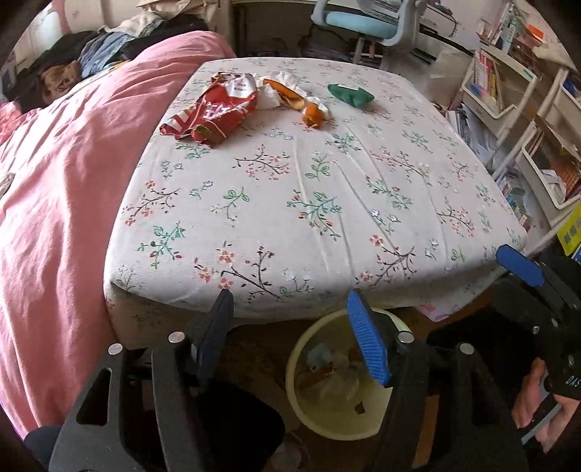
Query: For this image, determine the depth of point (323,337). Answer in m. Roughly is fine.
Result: approximately 0.42 m
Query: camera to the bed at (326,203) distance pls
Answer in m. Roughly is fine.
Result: approximately 0.19 m
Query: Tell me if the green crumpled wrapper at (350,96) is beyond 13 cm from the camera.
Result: yes
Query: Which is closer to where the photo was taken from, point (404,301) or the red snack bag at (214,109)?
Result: point (404,301)
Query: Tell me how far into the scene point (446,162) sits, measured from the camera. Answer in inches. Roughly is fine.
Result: approximately 9 in
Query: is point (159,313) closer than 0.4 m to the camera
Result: yes
